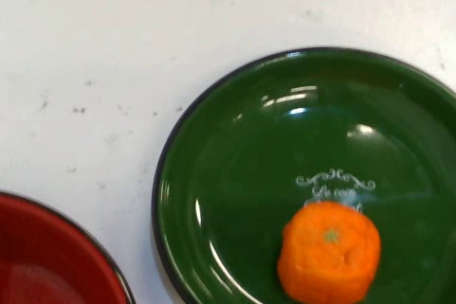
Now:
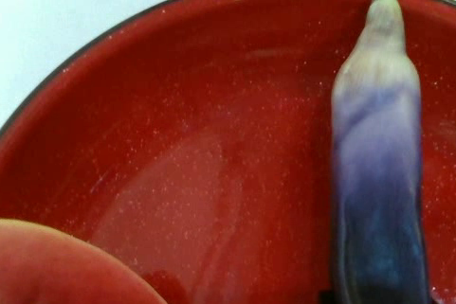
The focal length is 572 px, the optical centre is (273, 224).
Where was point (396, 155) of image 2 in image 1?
out of view
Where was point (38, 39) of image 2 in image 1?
out of view
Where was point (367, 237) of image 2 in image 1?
out of view
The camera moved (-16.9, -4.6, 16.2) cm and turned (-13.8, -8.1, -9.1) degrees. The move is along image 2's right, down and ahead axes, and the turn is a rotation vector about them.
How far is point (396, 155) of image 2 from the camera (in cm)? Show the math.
Same point in image 1: out of view, so can't triangulate
Estimated depth ~ 18.1 cm
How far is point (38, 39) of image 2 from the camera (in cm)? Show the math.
Same point in image 1: out of view, so can't triangulate
Estimated depth ~ 24.5 cm
